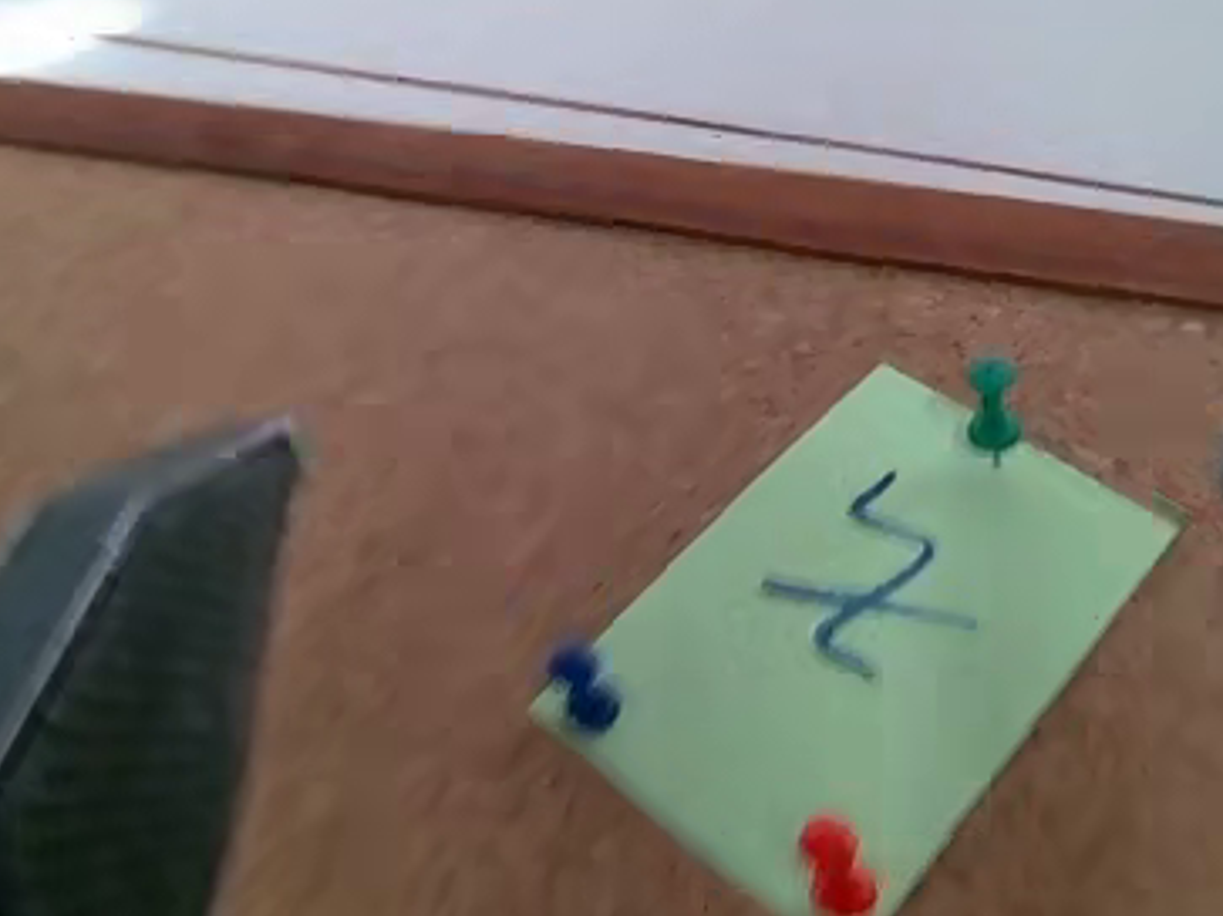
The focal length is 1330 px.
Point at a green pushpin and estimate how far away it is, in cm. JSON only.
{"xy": [992, 436], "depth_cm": 19.3}
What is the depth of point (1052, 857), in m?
0.15
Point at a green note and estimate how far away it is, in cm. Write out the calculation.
Pixel: (742, 739)
Opposite edges: (713, 523), (1017, 747)
Apparent size = √((1017 - 713)² + (747 - 523)²) = 378 px
Real size ≈ 5.0 cm
Depth = focal length · real size / apparent size = 1330 · 5.0 / 378 = 17.6 cm
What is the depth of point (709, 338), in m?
0.21
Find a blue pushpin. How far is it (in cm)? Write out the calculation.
Pixel: (594, 705)
Opposite edges: (560, 646), (605, 729)
Apparent size = √((605 - 560)² + (729 - 646)²) = 94 px
Real size ≈ 1.3 cm
Depth = focal length · real size / apparent size = 1330 · 1.3 / 94 = 18.4 cm
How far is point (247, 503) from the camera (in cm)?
8.6
